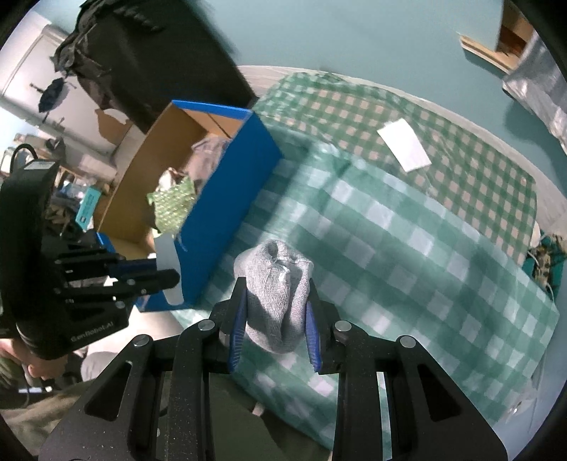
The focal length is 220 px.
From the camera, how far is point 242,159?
0.899 ft

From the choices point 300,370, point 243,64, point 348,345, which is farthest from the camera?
point 243,64

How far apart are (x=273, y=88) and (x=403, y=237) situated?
88.8cm

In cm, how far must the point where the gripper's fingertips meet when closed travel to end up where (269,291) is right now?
3.5

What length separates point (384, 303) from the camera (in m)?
0.243

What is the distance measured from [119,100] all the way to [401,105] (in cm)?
111.9

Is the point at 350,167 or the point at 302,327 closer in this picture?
the point at 302,327

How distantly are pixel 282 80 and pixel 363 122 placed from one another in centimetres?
42.4

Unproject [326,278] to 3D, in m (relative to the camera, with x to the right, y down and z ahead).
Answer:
(0.069, 0.065, 0.278)

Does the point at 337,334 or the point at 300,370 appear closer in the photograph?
the point at 337,334

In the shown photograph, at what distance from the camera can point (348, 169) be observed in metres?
0.299

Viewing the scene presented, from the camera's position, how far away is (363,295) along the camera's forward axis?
0.839ft

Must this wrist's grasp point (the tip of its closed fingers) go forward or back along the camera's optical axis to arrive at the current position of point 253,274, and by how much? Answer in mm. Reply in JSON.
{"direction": "back", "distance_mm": 29}

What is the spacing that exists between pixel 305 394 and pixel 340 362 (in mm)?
264

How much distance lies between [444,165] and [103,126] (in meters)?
3.148

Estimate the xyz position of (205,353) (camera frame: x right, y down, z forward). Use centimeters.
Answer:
(-2.3, 4.2, 6.3)

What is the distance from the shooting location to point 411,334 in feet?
0.716

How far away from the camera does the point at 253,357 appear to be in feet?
0.926

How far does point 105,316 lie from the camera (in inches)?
3.79

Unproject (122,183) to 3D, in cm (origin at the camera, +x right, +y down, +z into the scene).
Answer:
(-29.4, -8.8, 34.0)

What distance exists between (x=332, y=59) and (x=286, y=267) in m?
0.873

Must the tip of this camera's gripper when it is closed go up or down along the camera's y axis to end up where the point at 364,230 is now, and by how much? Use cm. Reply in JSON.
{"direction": "up", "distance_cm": 3.5}

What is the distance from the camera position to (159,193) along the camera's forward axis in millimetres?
338

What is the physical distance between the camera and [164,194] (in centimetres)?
33.2

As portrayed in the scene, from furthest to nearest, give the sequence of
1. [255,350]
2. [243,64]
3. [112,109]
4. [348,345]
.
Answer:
[112,109]
[243,64]
[255,350]
[348,345]

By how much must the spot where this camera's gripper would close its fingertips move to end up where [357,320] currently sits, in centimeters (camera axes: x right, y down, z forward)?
(10.5, 8.0, 12.1)

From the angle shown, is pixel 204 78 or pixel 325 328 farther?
pixel 204 78
